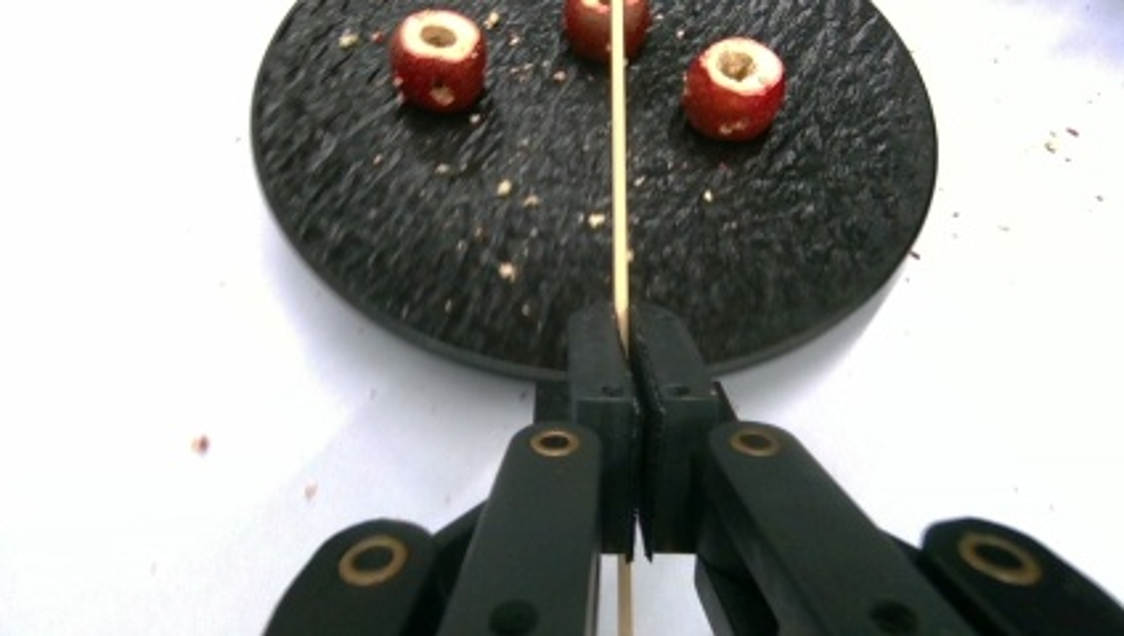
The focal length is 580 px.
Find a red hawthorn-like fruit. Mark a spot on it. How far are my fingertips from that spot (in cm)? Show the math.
Where the fingertips would meet: at (614, 351), depth ≈ 11.2 cm
Red hawthorn-like fruit: at (735, 75), depth ≈ 18.2 cm
Ahead = object depth - fingertip depth = 18.2 - 11.2 = 7.0 cm
Right of the fingertips ≈ 4.5 cm
Down from the fingertips ≈ -8.4 cm
Straight-line distance = sqrt(ahead^2 + right^2 + down^2) = sqrt(7.0^2 + 4.5^2 + (-8.4)^2) = 11.8 cm
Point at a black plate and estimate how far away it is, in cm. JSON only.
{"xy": [778, 218], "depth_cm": 16.8}
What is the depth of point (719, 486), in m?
0.07
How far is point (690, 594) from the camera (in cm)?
13.3
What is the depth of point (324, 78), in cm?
18.1
